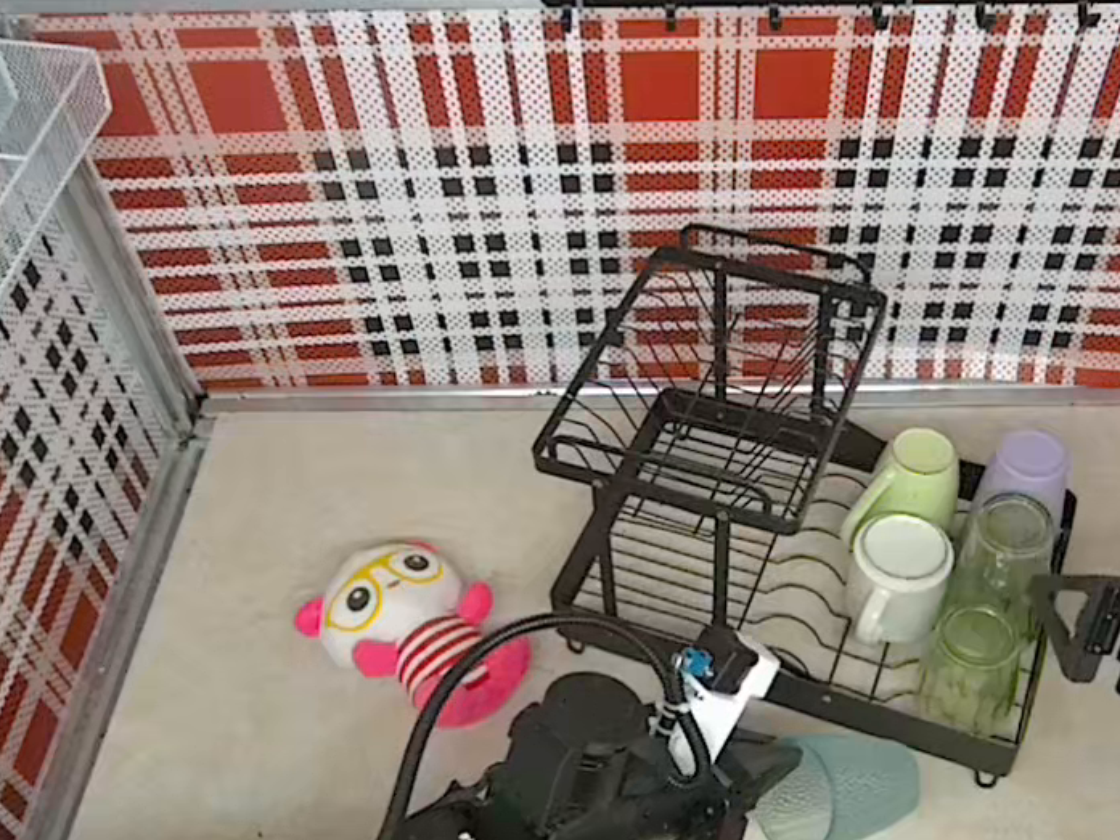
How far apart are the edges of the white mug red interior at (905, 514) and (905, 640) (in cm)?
10.6
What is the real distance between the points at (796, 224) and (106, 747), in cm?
77.3
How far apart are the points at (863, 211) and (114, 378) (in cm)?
75.3
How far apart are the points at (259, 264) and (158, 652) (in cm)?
38.7
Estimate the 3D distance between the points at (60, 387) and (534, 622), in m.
0.618
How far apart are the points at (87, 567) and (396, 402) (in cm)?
36.2
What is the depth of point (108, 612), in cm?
112.1
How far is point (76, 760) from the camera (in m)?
1.015
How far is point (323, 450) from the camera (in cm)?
119.9
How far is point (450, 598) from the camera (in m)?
1.014
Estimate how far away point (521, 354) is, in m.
1.267
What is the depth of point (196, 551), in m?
1.120
